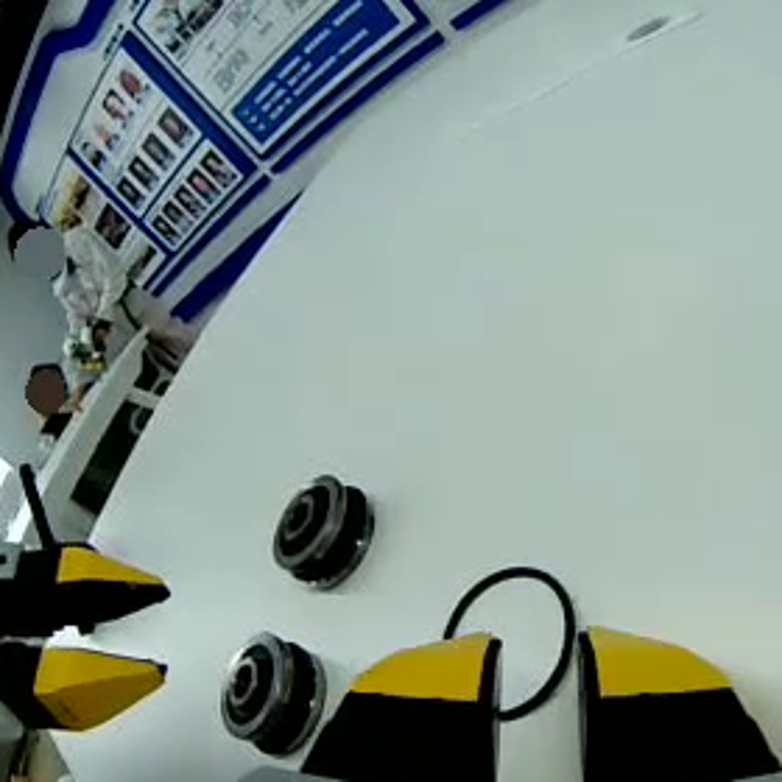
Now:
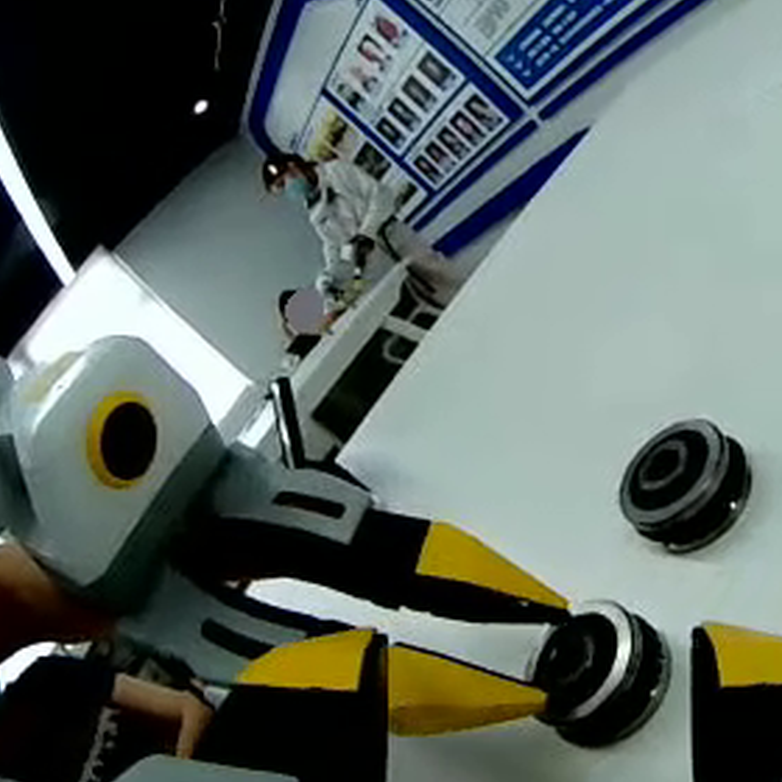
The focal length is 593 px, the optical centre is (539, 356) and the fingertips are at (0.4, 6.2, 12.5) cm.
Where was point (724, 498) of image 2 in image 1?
[348, 538]
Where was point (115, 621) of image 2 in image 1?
out of view
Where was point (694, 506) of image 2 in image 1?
[321, 549]
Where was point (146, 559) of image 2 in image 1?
out of view
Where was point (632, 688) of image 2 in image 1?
[290, 702]
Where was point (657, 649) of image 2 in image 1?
[310, 667]
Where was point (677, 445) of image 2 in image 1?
[308, 499]
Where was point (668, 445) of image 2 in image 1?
[303, 499]
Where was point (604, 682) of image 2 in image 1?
[267, 699]
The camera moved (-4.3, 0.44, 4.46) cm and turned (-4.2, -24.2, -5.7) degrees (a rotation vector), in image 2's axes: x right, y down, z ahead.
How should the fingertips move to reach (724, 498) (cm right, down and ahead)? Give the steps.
In image 1: (348, 538)
Lens distortion: too large to triangulate
Depth by eye ≈ 17.1 cm
Right of the camera ≈ 5.6 cm
Down from the camera ≈ 4.3 cm
From the fingertips = (right, down, depth) - fingertips = (5.6, 4.3, 17.1) - (0.4, 6.2, 12.5) = (5.2, -1.9, 4.6) cm
Between the fingers? no
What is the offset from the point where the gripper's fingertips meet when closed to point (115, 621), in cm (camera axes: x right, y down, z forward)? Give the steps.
In image 1: out of view, so can't triangulate
Depth by eye ≈ 13.5 cm
Right of the camera ≈ -13.1 cm
Down from the camera ≈ 8.2 cm
From the fingertips = (right, down, depth) - fingertips = (-13.1, 8.2, 13.5) - (0.4, 6.2, 12.5) = (-13.5, 2.0, 1.0) cm
Between the fingers? no
